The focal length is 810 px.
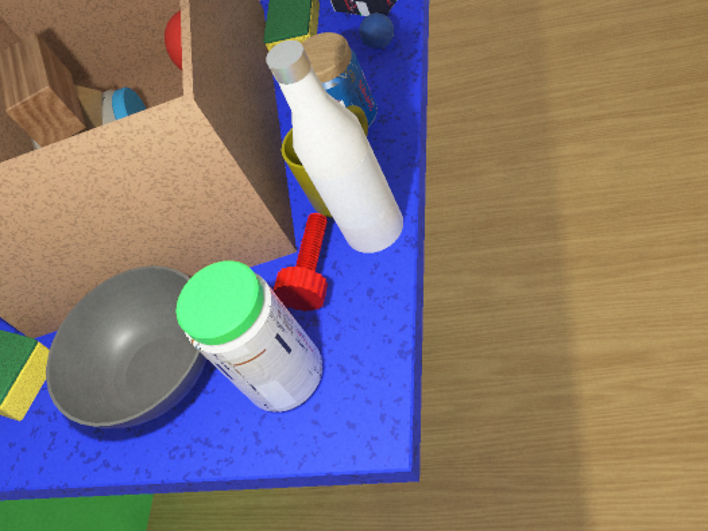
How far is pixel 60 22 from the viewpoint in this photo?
1002 millimetres

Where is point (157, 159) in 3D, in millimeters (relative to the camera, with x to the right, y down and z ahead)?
(-164, -89, 676)

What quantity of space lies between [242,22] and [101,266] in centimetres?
31.5

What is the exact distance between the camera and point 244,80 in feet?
2.679

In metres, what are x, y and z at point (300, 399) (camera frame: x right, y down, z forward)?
(-0.046, 0.115, 0.698)

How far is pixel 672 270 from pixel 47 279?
1177mm

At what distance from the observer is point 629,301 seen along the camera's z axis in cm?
152.9

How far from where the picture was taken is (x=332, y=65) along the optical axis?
0.785 m

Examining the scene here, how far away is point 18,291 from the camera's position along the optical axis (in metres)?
0.788

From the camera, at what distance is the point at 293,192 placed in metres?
0.850

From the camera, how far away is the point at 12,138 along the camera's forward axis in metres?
0.924

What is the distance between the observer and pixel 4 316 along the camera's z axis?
81.6cm
